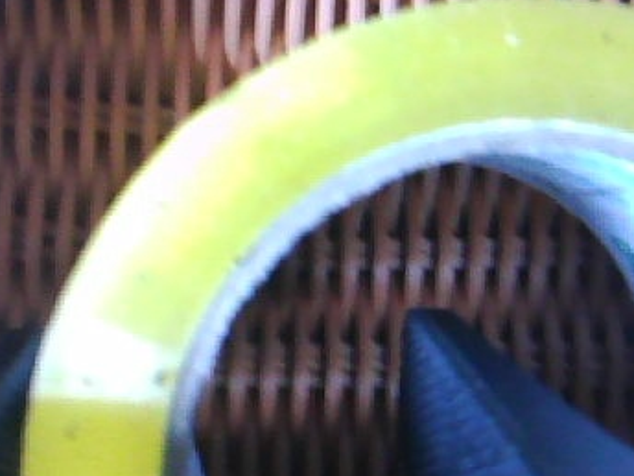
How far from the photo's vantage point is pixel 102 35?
0.16 m

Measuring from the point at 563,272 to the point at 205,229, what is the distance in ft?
0.30

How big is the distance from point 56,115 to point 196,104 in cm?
2.5

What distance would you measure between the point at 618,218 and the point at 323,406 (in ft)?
0.20

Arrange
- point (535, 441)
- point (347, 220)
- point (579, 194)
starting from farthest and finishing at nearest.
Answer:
point (347, 220)
point (579, 194)
point (535, 441)

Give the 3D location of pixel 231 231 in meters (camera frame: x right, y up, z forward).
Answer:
(-0.009, 0.001, 0.091)

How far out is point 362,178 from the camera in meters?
0.09

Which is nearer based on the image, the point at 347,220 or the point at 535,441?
the point at 535,441

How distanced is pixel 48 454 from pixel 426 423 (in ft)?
0.15

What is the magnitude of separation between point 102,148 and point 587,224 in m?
0.09

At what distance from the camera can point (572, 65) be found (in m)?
0.09

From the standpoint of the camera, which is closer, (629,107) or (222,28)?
(629,107)

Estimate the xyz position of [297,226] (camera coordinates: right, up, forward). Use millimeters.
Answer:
(-2, 1, 92)

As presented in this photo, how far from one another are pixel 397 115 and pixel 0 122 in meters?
0.09

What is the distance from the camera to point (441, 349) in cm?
10.8

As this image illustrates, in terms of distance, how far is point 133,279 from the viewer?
0.09 meters

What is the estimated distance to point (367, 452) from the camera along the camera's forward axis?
165 millimetres

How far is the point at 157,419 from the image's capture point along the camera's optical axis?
9.0 cm

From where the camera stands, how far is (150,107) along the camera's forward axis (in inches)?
6.23

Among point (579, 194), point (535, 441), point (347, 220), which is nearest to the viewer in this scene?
point (535, 441)

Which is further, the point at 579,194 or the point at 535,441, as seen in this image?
the point at 579,194

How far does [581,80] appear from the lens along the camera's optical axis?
0.09m

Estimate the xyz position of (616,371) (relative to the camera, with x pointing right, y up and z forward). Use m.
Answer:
(0.052, -0.023, 0.165)
